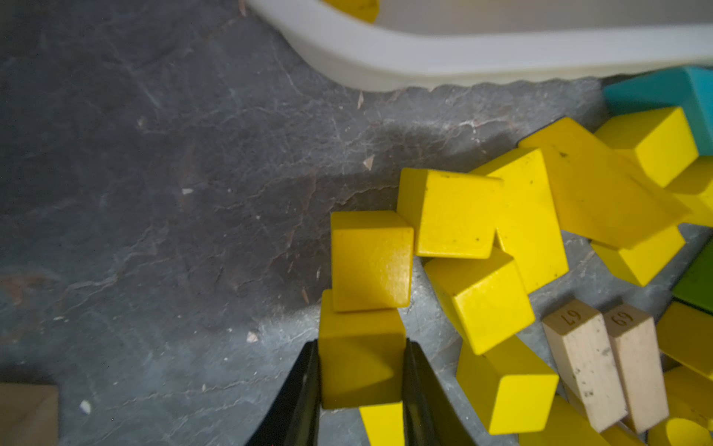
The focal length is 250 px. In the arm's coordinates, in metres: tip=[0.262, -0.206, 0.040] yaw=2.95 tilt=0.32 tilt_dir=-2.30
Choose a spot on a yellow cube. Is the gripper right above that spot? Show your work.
Yellow cube: pixel (360, 367)
Going straight down, the gripper lands at: (359, 357)
Offset right in the image ≈ -0.002 m
Offset up in the image ≈ 0.007 m (as if seen from straight overhead; perspective puts the point's pixel below the landing spot)
Image right, in the arm's axes = (cos(yaw), sin(yaw)) = (cos(2.95), sin(2.95)) = (-0.982, 0.190)
Image up, in the arm's axes = (-sin(yaw), cos(yaw)) = (-0.190, -0.982)
Move = offset right × image right + offset up × image up = -0.002 × (-0.982, 0.190) + 0.007 × (-0.190, -0.982) = (0.001, -0.007) m
Goal = tip + move = (0.262, -0.206) + (0.001, -0.007) = (0.263, -0.213) m
Distance to move = √(0.001² + (-0.007)²) = 0.007 m
Lined up (within 0.02 m)? 0.007 < 0.02, so yes
